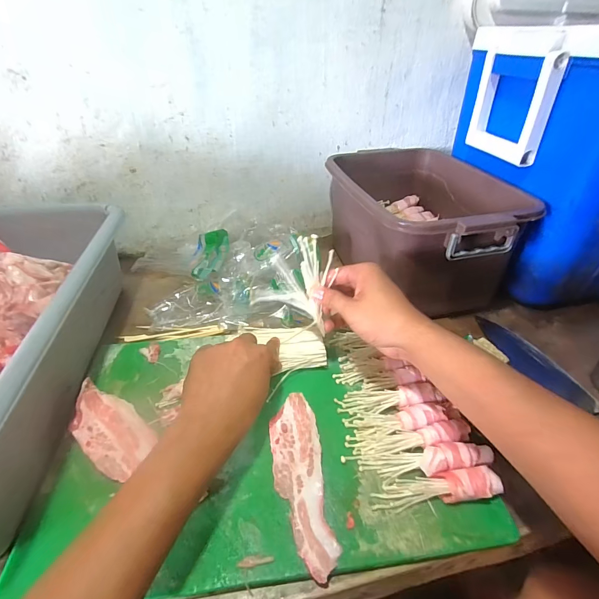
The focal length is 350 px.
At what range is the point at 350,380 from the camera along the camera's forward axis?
1.483 ft

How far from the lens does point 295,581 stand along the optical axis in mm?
295

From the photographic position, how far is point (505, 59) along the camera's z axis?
0.512m

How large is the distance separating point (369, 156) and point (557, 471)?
61.7 centimetres

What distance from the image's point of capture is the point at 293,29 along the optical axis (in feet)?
1.885

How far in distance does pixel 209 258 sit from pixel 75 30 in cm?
38.8

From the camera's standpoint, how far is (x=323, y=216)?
786 millimetres

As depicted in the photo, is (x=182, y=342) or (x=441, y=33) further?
(x=441, y=33)

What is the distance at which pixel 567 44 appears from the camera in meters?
0.436

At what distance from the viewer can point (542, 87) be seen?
45.6 centimetres

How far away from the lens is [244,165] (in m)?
0.687

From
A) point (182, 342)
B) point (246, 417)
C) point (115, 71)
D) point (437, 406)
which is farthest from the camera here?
point (115, 71)

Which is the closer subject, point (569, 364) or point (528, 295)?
point (569, 364)

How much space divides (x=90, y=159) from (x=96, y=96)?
102mm

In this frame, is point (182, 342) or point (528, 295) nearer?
point (182, 342)

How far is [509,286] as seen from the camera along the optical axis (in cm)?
58.9

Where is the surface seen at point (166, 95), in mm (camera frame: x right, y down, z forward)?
(-224, -345, 598)

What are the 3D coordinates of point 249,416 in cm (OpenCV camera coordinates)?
(-4.8, 11.1, 33.7)

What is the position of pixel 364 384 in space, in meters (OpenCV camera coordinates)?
(0.082, 0.107, 0.445)

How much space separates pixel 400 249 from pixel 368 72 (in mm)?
382

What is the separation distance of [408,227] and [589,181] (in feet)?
0.810

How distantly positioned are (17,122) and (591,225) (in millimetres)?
884

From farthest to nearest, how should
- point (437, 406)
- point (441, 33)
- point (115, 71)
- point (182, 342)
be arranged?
point (441, 33) → point (115, 71) → point (182, 342) → point (437, 406)
